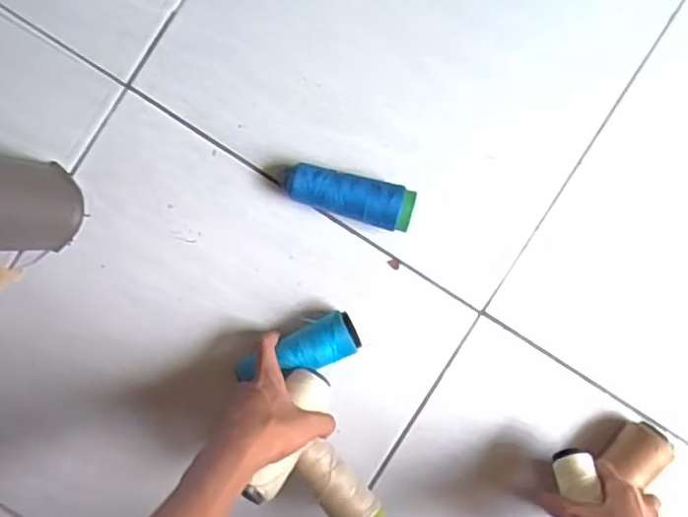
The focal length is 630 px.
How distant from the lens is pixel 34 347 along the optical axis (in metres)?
0.58

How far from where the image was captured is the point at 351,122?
0.59 meters

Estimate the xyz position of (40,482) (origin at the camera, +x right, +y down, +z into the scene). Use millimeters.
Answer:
(-278, 206, 577)

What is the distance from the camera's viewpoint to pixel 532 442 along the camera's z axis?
593mm

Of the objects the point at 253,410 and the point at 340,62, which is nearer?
the point at 253,410

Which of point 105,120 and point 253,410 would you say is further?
point 105,120

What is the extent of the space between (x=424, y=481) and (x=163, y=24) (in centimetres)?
49.6

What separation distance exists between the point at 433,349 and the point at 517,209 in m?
0.15

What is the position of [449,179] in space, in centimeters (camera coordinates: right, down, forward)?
(9.9, -7.4, 58.5)

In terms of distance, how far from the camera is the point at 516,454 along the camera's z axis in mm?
598

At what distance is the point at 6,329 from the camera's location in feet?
1.92

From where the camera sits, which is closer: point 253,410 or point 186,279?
point 253,410

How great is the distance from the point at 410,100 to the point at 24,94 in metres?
0.36

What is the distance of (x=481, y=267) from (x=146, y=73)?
14.33 inches

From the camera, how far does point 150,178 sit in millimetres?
590

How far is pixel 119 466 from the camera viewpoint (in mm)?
586

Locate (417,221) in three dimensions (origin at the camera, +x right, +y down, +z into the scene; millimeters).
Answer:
(69, -35, 593)

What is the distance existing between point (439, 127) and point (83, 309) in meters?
0.37

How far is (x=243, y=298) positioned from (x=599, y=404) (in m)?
0.35

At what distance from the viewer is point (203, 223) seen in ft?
1.95

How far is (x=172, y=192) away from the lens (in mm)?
591
